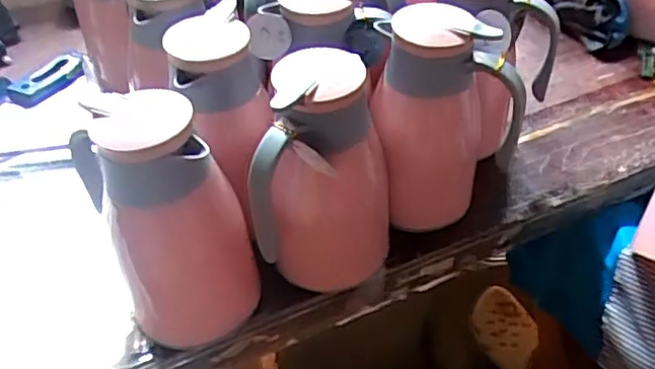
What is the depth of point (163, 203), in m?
0.553
